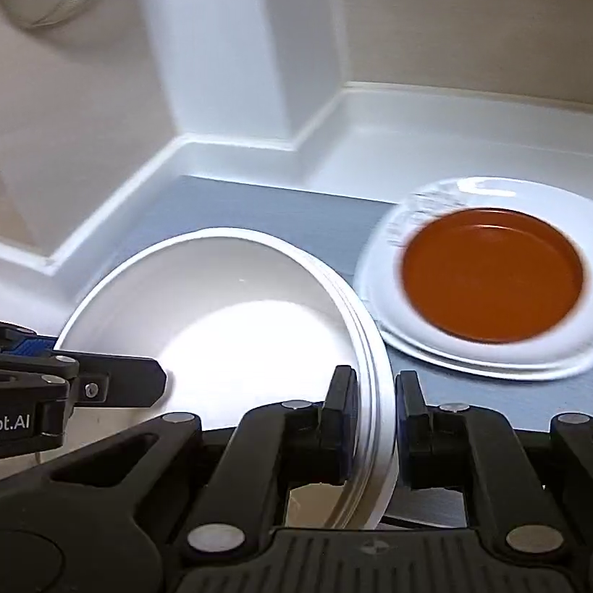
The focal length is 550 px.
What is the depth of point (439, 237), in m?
0.459
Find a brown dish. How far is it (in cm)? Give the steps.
Pixel: (484, 274)
Opposite edges: (402, 260), (581, 290)
Size in the image = sqrt((581 - 402)^2 + (290 - 260)^2) = 181 px
Actual size: about 14.4 cm
Depth = focal length * actual size / size in the image = 550 * 14.4 / 181 = 43.8 cm
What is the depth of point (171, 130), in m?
0.595
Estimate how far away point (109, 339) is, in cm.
17.1
